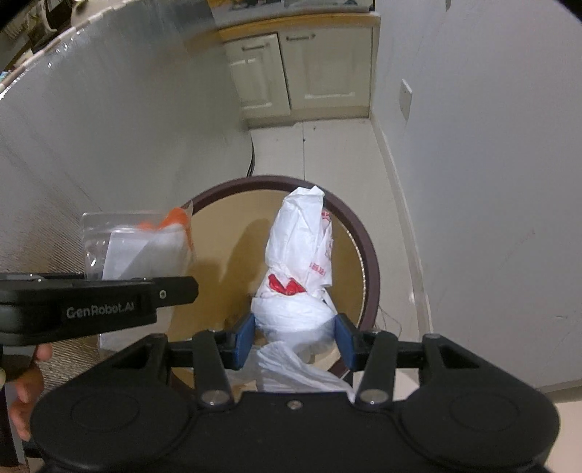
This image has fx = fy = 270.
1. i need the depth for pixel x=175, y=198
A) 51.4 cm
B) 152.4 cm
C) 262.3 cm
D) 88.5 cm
A) 51.4 cm
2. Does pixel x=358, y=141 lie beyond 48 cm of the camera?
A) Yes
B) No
A) Yes
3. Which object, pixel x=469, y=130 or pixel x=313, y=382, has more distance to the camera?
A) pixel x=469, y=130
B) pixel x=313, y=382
A) pixel x=469, y=130
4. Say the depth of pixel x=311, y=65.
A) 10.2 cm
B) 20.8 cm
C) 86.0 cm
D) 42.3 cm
C) 86.0 cm
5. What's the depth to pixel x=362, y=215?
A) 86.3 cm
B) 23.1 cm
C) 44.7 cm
A) 86.3 cm
